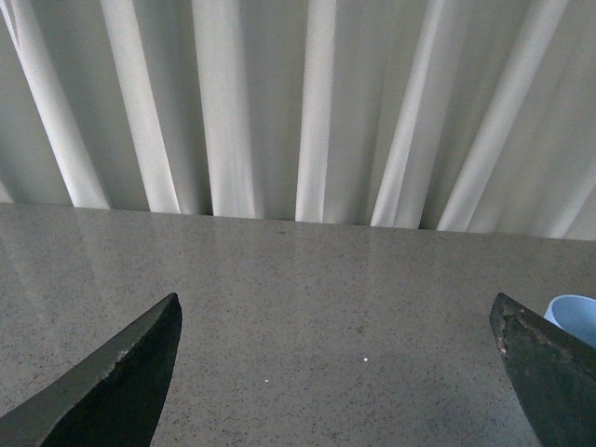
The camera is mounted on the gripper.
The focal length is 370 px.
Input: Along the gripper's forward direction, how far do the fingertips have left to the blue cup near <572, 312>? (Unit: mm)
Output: 201 mm.
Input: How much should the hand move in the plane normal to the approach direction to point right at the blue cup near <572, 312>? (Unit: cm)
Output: Right: 26.9 cm, down: 18.9 cm.
